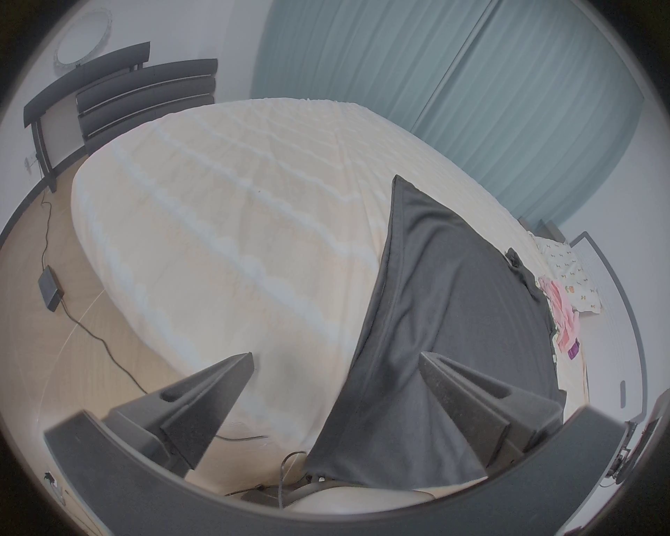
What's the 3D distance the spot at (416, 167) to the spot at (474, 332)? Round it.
Around 47 centimetres.
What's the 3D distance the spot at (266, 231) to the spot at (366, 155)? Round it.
Around 32 centimetres.
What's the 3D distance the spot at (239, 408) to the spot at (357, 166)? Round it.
Around 36 centimetres.
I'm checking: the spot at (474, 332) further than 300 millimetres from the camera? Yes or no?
no
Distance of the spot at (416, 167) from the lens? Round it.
About 46 centimetres from the camera.
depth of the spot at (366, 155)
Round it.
Somewhere near 36 centimetres.
